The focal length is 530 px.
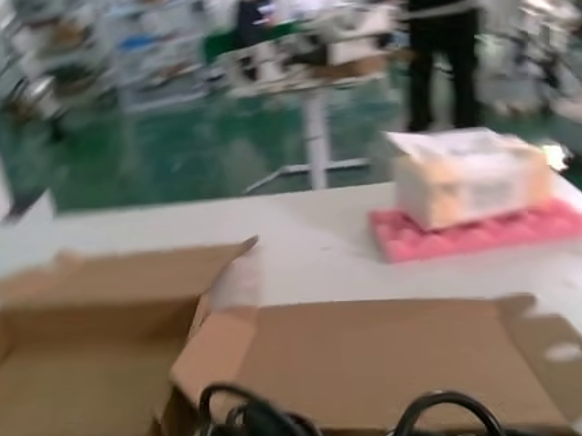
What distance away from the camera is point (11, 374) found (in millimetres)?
523

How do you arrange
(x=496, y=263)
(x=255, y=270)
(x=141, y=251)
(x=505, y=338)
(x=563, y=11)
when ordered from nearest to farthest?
(x=505, y=338), (x=496, y=263), (x=255, y=270), (x=141, y=251), (x=563, y=11)

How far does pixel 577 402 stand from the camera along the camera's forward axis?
348 mm

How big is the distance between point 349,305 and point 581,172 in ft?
7.191

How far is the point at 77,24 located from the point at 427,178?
7097 mm

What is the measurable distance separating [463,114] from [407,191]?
2.279 m

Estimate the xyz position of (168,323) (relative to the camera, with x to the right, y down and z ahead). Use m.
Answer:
(-0.128, 0.110, 0.542)

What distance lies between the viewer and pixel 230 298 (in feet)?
2.019

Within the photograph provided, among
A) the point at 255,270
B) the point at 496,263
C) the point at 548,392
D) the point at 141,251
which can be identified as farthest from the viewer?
the point at 141,251

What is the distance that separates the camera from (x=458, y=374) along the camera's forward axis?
1.347ft

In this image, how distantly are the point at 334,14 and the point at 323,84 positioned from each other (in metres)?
0.243

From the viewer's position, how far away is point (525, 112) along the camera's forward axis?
3.351 metres

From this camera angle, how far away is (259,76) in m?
2.090

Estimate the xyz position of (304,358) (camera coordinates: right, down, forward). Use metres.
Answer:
(0.011, 0.123, 0.463)

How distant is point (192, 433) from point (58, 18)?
7.348 m

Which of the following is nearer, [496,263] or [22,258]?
[496,263]

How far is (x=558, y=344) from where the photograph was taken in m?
0.421

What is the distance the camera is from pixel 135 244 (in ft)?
2.660

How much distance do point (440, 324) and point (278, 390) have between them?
0.564 ft

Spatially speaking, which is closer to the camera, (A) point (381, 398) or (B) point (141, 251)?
(A) point (381, 398)

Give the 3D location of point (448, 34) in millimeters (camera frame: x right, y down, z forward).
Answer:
(769, -899, 2671)

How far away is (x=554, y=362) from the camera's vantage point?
0.400m

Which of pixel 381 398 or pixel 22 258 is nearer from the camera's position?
pixel 381 398
